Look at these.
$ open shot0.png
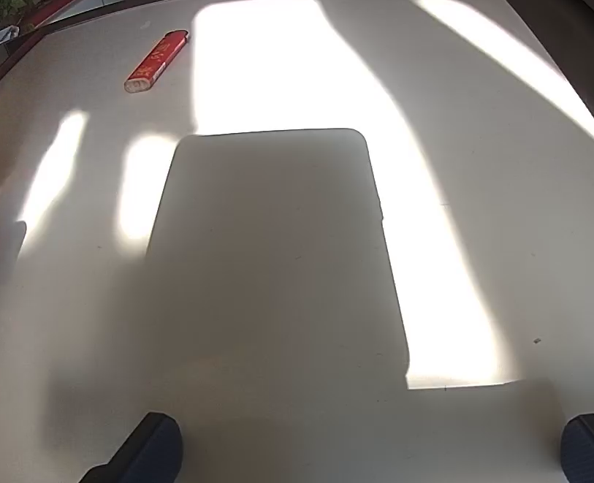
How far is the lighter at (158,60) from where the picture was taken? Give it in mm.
239
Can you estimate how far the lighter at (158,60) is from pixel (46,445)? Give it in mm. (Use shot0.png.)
210
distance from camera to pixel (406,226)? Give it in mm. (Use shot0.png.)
141
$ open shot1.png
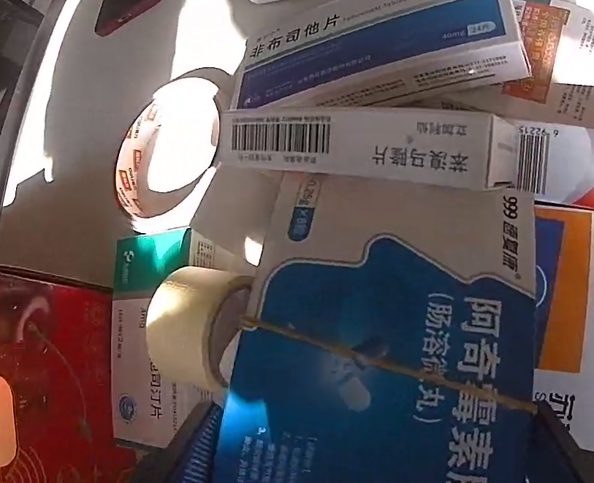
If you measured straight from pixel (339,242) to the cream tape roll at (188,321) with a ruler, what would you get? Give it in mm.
52
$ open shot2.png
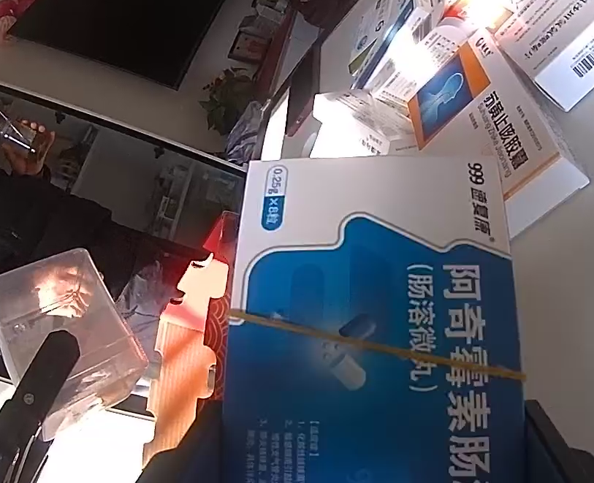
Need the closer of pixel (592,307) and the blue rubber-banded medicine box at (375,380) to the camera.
blue rubber-banded medicine box at (375,380)
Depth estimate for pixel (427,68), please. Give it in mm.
284
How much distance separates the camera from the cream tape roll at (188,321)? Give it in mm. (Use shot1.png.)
133
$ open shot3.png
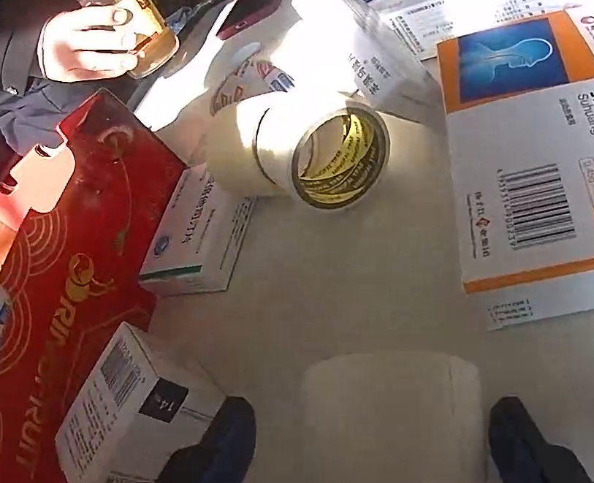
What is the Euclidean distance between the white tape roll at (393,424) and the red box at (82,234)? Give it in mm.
169
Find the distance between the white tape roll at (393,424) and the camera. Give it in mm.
87
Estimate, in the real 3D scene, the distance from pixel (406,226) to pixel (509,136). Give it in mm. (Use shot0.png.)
74
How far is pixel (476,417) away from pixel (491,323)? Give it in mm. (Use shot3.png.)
38
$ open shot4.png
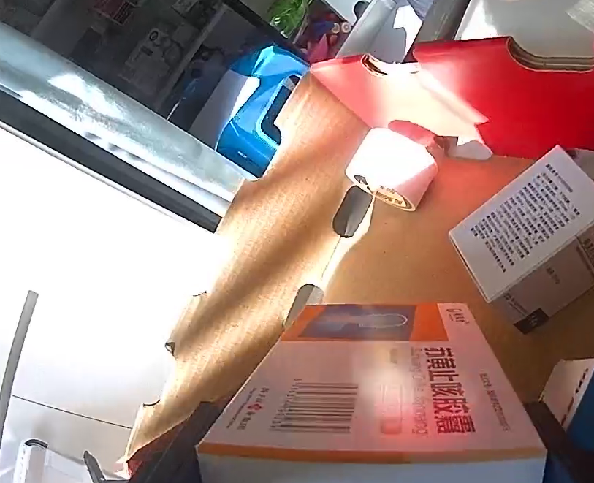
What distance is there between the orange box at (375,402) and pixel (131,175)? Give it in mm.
845
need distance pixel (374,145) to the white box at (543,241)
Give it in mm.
121
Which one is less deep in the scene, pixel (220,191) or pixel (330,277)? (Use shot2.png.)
pixel (330,277)
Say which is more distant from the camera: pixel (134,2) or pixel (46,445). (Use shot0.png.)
pixel (134,2)
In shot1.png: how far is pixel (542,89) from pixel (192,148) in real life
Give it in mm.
181
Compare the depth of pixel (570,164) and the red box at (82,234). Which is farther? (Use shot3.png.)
red box at (82,234)
